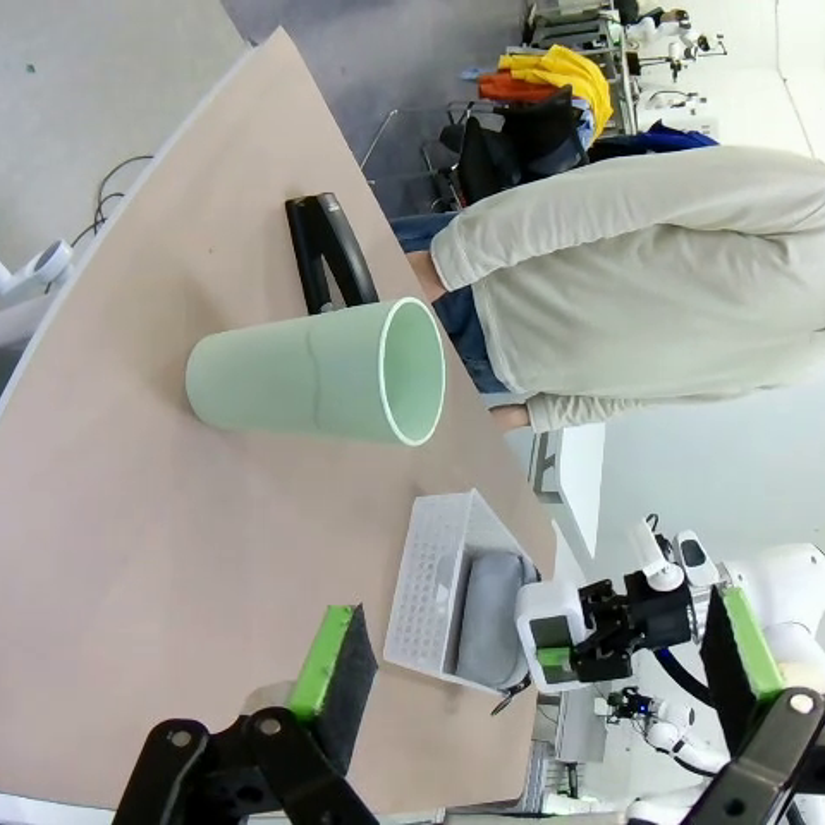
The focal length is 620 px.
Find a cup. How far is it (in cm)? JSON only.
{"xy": [323, 370], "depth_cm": 33.3}
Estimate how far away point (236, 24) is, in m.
1.503
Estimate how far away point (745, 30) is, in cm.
431.6
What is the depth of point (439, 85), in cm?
297.4
